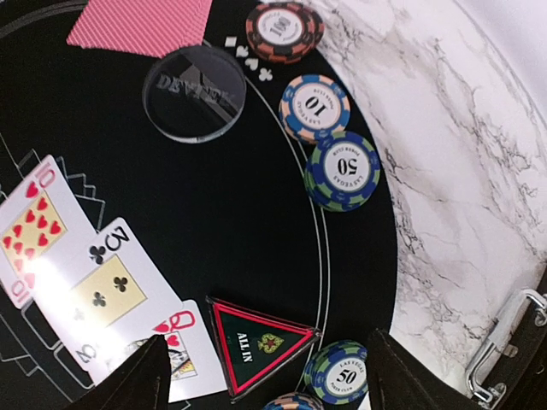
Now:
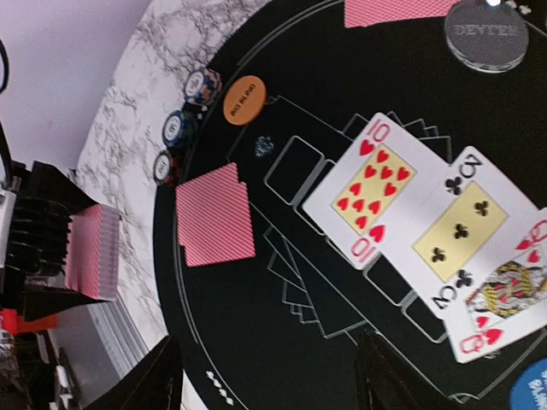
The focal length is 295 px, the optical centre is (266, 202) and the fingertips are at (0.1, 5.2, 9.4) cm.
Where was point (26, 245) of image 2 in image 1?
out of view
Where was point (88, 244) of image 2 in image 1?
out of view
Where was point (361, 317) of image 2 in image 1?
[24, 351]
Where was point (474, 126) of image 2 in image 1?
[132, 197]
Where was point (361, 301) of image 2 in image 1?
[22, 337]
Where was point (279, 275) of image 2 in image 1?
out of view
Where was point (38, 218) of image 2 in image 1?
out of view
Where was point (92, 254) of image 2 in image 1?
out of view
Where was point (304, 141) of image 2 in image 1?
out of view
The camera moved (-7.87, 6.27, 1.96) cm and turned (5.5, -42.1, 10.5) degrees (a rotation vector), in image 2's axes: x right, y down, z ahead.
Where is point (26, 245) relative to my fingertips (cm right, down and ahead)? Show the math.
Same point in image 1: out of view, so can't triangulate
Estimated depth ≈ 9.8 cm
Right of the camera ≈ -10.5 cm
Down from the camera ≈ 1.9 cm
Offset = (right, down, depth) - fingertips = (-10.5, 1.9, 9.8) - (0.1, 5.2, 9.4) = (-10.6, -3.3, 0.4) cm
If I closed now, would that point be between the fingertips? no
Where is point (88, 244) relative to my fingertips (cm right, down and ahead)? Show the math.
Same point in image 1: out of view, so can't triangulate
Estimated depth ≈ 17.7 cm
Right of the camera ≈ -12.3 cm
Down from the camera ≈ 2.9 cm
Offset = (right, down, depth) - fingertips = (-12.3, 2.9, 17.7) - (0.1, 5.2, 9.4) = (-12.4, -2.3, 8.3) cm
If I closed now, would that point be between the fingertips? no
